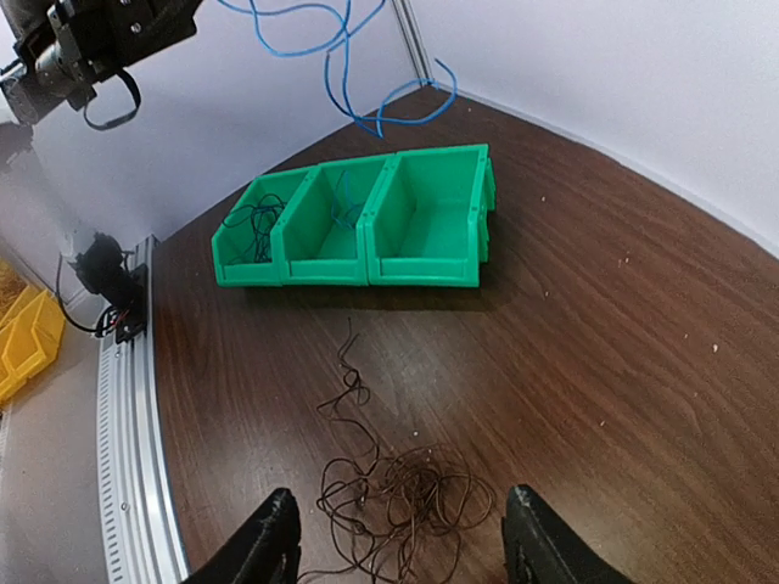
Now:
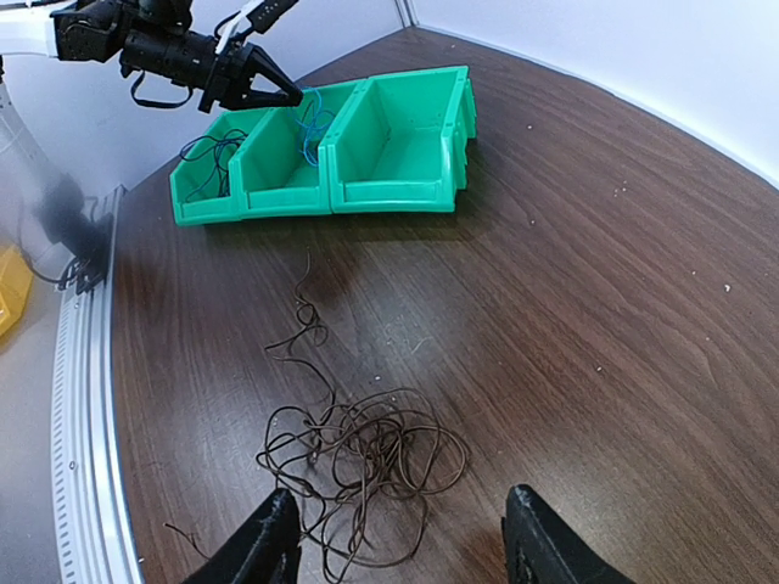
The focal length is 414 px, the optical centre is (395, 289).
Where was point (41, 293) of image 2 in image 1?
[76, 339]
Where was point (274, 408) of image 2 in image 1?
[326, 460]
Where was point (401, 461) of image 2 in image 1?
[438, 503]
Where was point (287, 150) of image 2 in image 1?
[322, 218]
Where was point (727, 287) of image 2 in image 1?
[715, 348]
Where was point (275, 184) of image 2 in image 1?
[311, 250]
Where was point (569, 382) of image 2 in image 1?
[577, 435]
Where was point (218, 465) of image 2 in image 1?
hidden
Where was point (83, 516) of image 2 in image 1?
[137, 555]
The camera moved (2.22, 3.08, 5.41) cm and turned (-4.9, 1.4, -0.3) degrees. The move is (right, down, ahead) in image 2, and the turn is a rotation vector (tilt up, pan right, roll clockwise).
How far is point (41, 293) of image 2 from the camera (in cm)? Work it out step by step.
Same point in image 1: (76, 339)
Lens distortion: too large to triangulate
Depth by eye ≈ 58.2 cm
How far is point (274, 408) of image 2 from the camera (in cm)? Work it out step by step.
Same point in image 1: (326, 460)
Lens distortion: too large to triangulate
Depth by eye ≈ 31.7 cm
